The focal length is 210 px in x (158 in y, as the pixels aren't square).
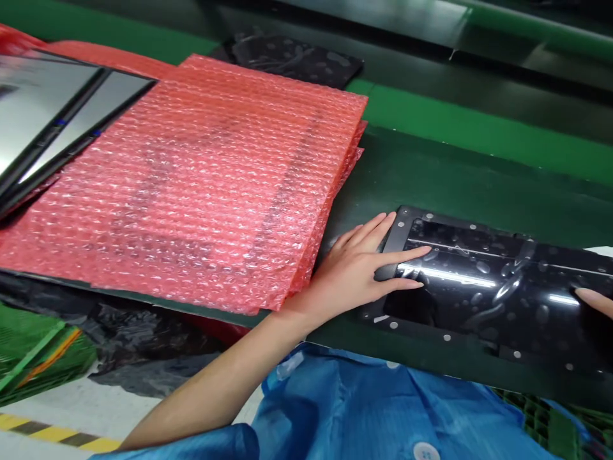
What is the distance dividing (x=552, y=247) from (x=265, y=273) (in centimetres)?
31.1

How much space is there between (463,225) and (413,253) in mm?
91

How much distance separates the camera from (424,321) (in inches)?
8.06

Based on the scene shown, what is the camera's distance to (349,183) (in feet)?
0.95

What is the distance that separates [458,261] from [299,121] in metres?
0.26

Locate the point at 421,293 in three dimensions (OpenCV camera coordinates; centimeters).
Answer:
(12.4, 9.3, 20.9)

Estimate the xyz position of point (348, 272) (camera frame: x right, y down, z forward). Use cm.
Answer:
(4.0, 5.5, 20.4)

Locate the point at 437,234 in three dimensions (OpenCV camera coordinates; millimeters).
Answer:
(160, 8, 230)

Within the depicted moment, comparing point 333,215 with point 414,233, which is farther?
point 333,215

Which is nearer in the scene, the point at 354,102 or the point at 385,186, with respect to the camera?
the point at 354,102

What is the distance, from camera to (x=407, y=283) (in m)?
0.21

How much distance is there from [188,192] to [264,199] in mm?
59

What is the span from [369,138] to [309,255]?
261 millimetres

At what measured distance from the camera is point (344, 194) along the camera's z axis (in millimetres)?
288

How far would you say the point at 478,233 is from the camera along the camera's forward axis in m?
0.22

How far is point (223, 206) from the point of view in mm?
195

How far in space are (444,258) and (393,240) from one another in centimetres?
6.7

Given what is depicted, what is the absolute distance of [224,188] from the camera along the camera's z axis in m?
0.20

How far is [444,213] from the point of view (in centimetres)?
24.9

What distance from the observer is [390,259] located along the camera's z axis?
0.686ft
